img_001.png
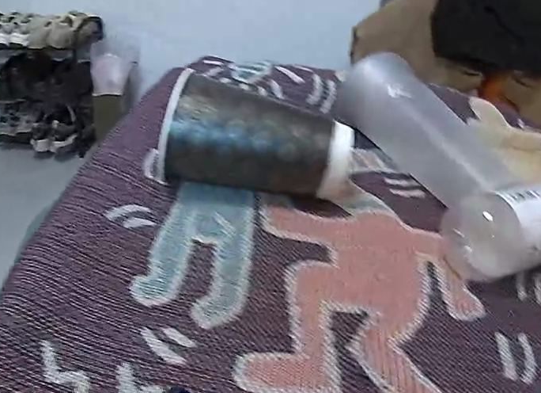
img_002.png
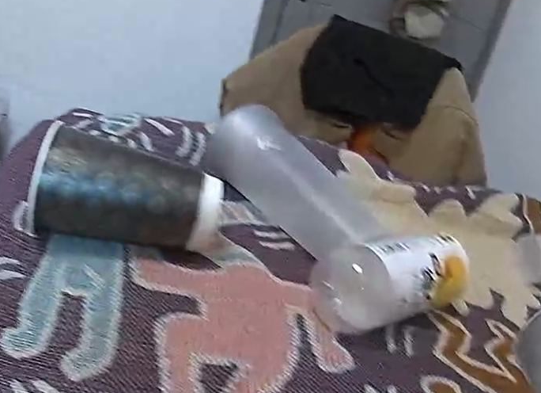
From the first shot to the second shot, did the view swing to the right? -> Yes
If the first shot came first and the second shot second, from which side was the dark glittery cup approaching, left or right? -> Right
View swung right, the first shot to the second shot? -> Yes
